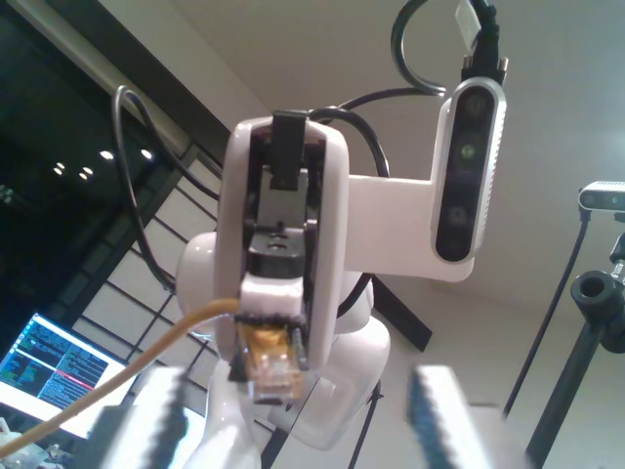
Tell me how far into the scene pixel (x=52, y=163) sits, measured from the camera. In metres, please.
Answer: Approx. 2.63 m.
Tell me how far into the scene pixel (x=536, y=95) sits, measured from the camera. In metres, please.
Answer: Approx. 1.99 m.
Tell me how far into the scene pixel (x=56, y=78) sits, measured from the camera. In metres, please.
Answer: Approx. 2.63 m.
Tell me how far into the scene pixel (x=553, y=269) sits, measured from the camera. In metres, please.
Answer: Approx. 2.81 m.
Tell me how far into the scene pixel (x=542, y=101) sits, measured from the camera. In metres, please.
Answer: Approx. 2.00 m.
